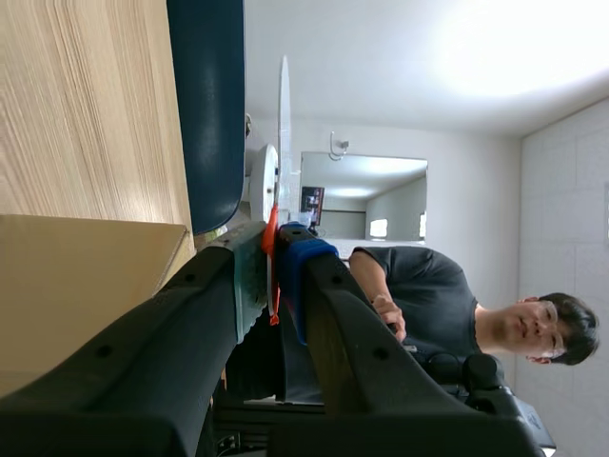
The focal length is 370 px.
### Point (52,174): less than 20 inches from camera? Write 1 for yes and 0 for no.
1

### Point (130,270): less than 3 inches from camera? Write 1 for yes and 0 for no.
0

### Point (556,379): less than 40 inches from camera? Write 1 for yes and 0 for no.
0

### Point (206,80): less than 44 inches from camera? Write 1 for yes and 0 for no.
1

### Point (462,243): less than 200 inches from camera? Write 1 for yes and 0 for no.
1

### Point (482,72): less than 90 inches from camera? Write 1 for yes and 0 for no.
1

